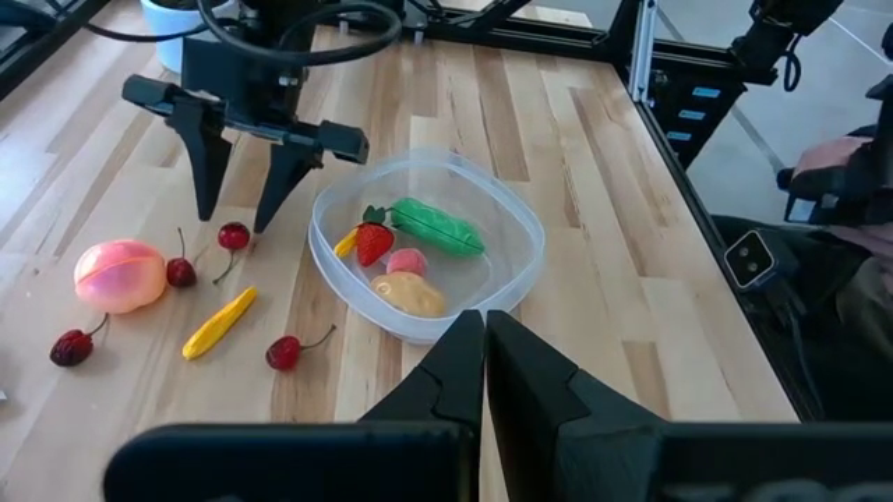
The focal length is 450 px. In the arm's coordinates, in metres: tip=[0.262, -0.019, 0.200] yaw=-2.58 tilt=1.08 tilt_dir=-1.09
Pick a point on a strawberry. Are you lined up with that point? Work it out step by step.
Strawberry: at (373, 243)
Going straight down, the gripper lands: below the picture
Offset right in the picture ≈ -0.047 m
Offset up in the picture ≈ 0.203 m
Picture right, in the arm's axes = (cos(yaw), sin(yaw)) = (cos(-2.58), sin(-2.58)) = (-0.846, -0.533)
Picture up, in the arm's axes = (-sin(yaw), cos(yaw)) = (0.533, -0.846)
Move = offset right · picture right + offset up · picture up = -0.047 · (-0.846, -0.533) + 0.203 · (0.533, -0.846) = (0.148, -0.147) m
Goal = tip + move = (0.262, -0.019) + (0.148, -0.147) = (0.410, -0.166) m
Length of the move = √(0.148² + (-0.147)²) = 0.209 m
Lined up (within 0.02 m)? 0.209 ≥ 0.02, so no
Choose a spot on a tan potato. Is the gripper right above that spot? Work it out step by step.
Tan potato: at (398, 292)
Going straight down, the gripper lands: below the picture
Offset right in the picture ≈ -0.022 m
Offset up in the picture ≈ 0.152 m
Picture right, in the arm's axes = (cos(yaw), sin(yaw)) = (cos(-2.58), sin(-2.58)) = (-0.846, -0.533)
Picture up, in the arm's axes = (-sin(yaw), cos(yaw)) = (0.533, -0.846)
Move = offset right · picture right + offset up · picture up = -0.022 · (-0.846, -0.533) + 0.152 · (0.533, -0.846) = (0.100, -0.117) m
Goal = tip + move = (0.262, -0.019) + (0.100, -0.117) = (0.362, -0.136) m
Length of the move = √(0.100² + (-0.117)²) = 0.154 m
Lined up (within 0.02 m)? 0.154 ≥ 0.02, so no
